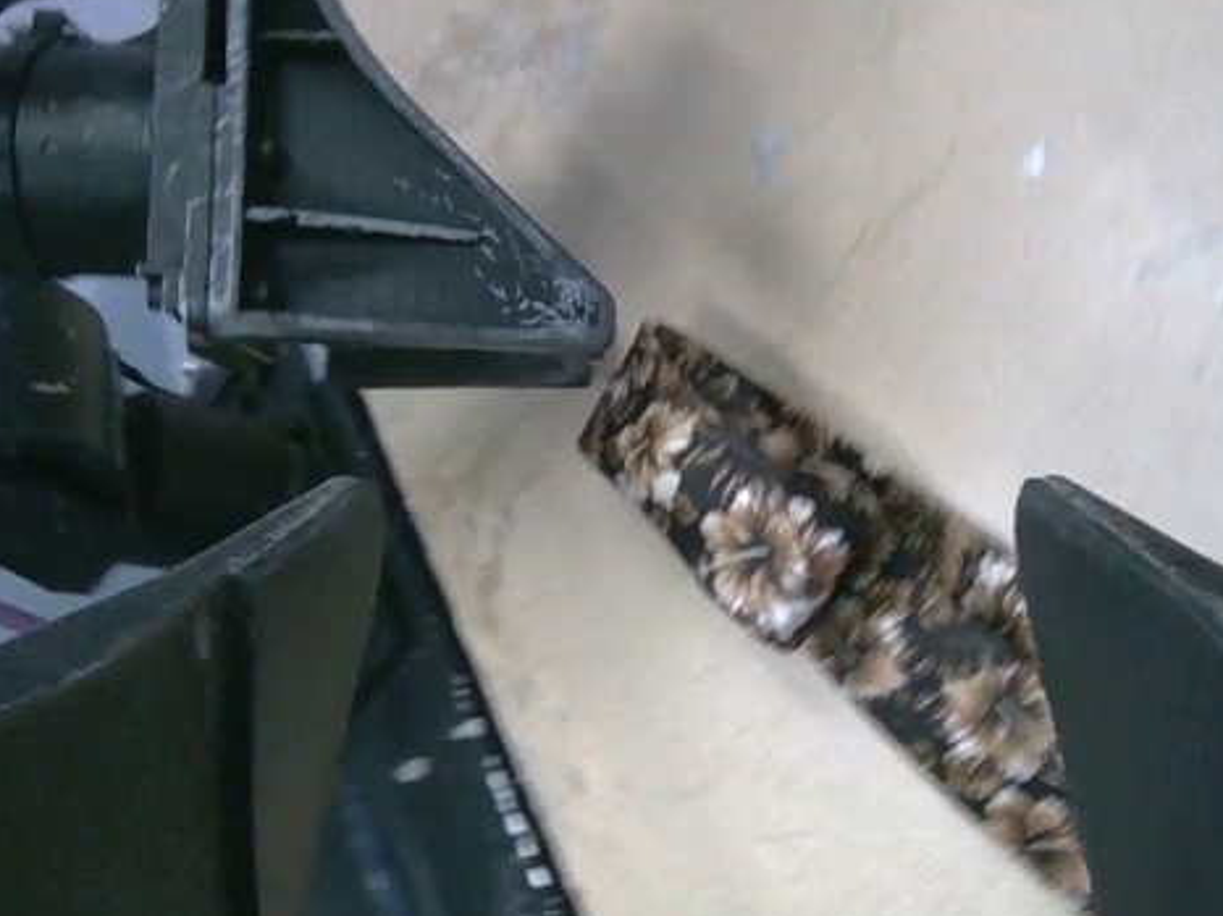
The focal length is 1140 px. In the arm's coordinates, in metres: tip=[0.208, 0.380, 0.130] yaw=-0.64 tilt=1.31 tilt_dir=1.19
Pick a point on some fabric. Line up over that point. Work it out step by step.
Fabric: at (830, 555)
Where the gripper would land: (1108, 587)
Offset right in the image ≈ -0.053 m
Offset up in the image ≈ 0.011 m
Image right, in the arm's axes = (cos(yaw), sin(yaw)) = (cos(-0.64), sin(-0.64)) = (0.802, -0.597)
Image up, in the arm's axes = (-sin(yaw), cos(yaw)) = (0.597, 0.802)
Move = offset right * image right + offset up * image up = -0.053 * (0.802, -0.597) + 0.011 * (0.597, 0.802) = (-0.036, 0.040) m
New position = tip + move = (0.208, 0.380) + (-0.036, 0.040) = (0.172, 0.420) m
Length of the move = sqrt((-0.036)^2 + 0.040^2) = 0.054 m
Lined up already (within 0.02 m)? 0.054 >= 0.02, so no
